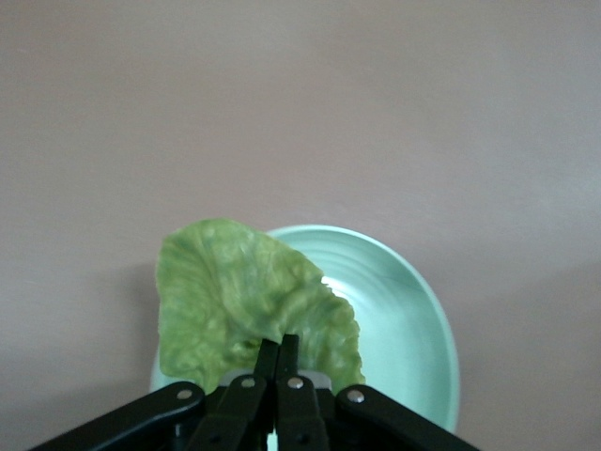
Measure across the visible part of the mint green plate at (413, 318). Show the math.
Actual size ≈ 17.3 cm
Opposite edges: (327, 225), (455, 424)
Apparent size = sqrt((455 - 327)^2 + (424 - 225)^2) = 237 px
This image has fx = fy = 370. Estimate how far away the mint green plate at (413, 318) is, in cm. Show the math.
Distance from the camera = focal length * actual size / apparent size = 370 * 17.3 / 237 = 27.0 cm
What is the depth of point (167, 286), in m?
0.158
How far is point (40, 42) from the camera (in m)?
0.233
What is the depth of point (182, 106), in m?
0.253
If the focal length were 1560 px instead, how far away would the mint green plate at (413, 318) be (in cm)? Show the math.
Distance from the camera = focal length * actual size / apparent size = 1560 * 17.3 / 237 = 113.9 cm
